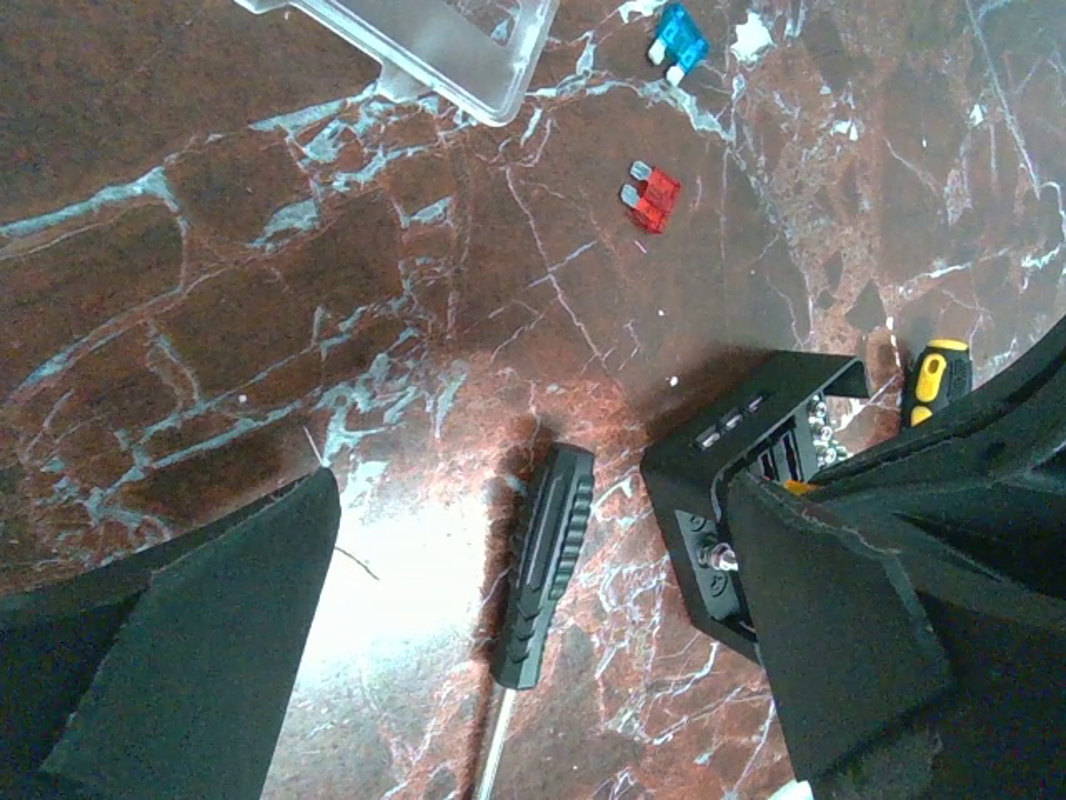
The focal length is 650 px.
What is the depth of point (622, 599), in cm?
22.9
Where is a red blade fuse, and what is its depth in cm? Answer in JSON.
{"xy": [653, 200], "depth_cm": 20.7}
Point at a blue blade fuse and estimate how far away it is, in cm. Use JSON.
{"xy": [678, 40], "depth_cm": 20.4}
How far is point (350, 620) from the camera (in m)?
0.174
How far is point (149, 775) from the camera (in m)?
0.080
